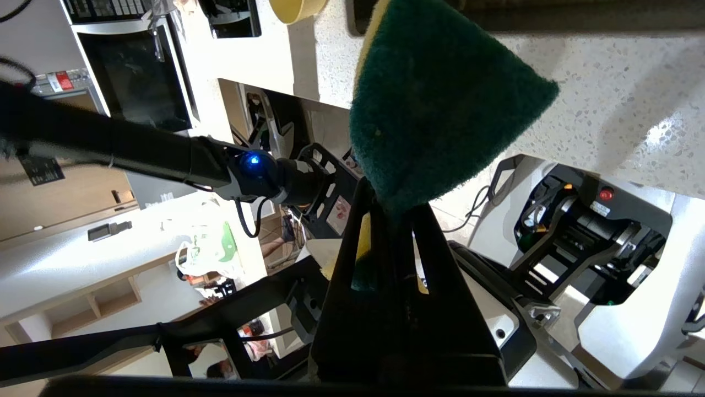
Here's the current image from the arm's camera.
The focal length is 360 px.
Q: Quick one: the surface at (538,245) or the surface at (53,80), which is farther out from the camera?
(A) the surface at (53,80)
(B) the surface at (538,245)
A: (A)
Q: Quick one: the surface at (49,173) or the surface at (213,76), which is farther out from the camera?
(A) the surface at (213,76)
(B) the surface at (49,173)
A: (B)
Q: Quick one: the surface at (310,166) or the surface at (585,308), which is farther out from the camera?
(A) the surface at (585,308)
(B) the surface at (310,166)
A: (A)
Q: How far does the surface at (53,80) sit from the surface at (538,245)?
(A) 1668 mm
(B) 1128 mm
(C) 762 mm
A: (A)
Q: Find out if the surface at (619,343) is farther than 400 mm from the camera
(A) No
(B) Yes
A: (B)
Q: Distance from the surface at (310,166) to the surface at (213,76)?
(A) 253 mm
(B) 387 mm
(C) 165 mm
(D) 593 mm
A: (D)
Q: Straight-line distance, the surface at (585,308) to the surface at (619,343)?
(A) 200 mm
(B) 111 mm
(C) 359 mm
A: (B)
